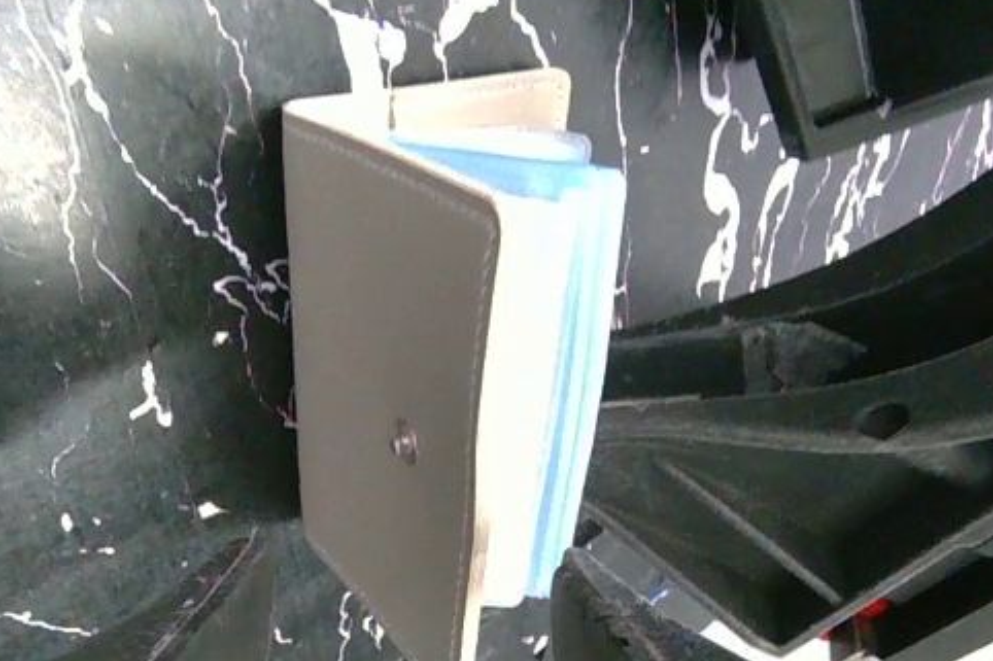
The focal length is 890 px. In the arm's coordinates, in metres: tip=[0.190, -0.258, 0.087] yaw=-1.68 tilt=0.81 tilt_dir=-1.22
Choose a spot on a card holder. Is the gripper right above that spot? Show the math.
Card holder: at (425, 320)
Going straight down, the gripper lands at: (183, 397)
Gap right in the picture ≈ 0.018 m
Gap up in the picture ≈ 0.031 m
Picture right, in the arm's axes = (cos(yaw), sin(yaw)) = (cos(-1.68), sin(-1.68)) = (-0.109, -0.994)
Picture up, in the arm's axes = (-sin(yaw), cos(yaw)) = (0.994, -0.109)
Move = gap right · picture right + gap up · picture up = 0.018 · (-0.109, -0.994) + 0.031 · (0.994, -0.109) = (0.029, -0.021) m
Target = tip + move = (0.190, -0.258) + (0.029, -0.021) = (0.219, -0.279) m
Distance to move = √(0.029² + (-0.021)²) = 0.036 m
Lined up (within 0.02 m)? 0.036 ≥ 0.02, so no
